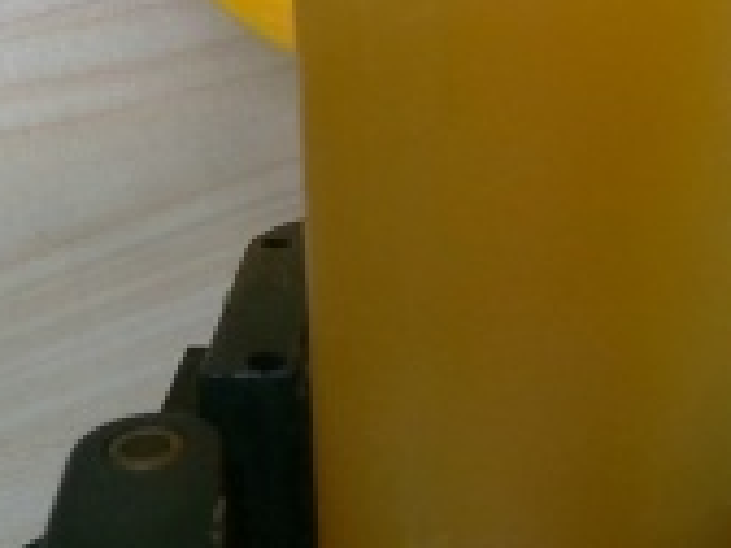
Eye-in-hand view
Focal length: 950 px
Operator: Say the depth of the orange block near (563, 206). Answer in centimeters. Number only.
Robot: 5.8
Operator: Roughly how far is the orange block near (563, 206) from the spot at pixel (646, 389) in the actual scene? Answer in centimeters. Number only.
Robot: 1.5
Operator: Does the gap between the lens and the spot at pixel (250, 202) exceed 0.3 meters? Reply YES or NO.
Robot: NO
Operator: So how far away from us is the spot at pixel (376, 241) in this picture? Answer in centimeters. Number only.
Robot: 6.2
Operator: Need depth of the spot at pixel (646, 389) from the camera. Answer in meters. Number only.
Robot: 0.063
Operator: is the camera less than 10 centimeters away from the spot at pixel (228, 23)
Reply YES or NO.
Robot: NO
